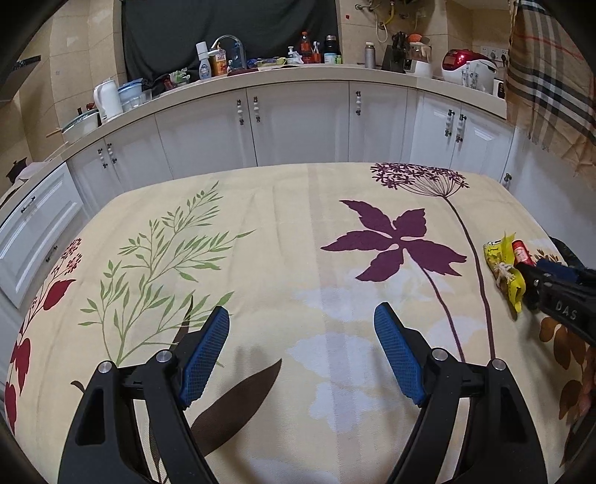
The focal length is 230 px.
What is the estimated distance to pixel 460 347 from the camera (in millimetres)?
120

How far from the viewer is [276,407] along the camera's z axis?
10.7 cm

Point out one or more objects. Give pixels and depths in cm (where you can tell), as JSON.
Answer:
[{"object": "wrapper", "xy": [505, 268]}, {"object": "bottle", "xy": [522, 253]}, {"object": "cluttered counter", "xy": [298, 70], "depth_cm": 70.8}]

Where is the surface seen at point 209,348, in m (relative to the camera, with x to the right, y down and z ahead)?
(-0.040, 0.043, 0.086)

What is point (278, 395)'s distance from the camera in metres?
0.112

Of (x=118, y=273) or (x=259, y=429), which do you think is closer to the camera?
(x=259, y=429)

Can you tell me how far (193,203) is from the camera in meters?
0.277

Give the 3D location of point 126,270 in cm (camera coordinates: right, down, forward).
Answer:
(-18.6, 2.2, 19.1)

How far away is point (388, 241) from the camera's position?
0.657 feet

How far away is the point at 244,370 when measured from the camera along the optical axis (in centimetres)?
12.4

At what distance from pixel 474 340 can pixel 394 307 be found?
0.230 ft

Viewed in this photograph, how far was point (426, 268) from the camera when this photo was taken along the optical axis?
17.3 centimetres

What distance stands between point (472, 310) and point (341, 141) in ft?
3.299

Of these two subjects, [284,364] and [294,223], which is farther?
[294,223]

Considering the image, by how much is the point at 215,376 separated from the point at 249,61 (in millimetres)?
1573

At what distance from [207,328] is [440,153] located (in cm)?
104.9

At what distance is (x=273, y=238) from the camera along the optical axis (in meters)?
0.213

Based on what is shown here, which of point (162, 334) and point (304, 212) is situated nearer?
point (162, 334)
